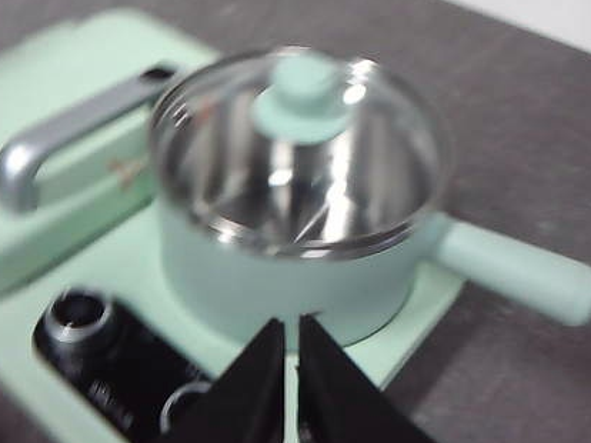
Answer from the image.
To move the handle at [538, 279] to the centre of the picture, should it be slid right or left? left
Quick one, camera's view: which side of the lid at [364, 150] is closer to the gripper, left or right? left
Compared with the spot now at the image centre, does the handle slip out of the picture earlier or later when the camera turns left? earlier
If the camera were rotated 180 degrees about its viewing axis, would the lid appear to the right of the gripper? no
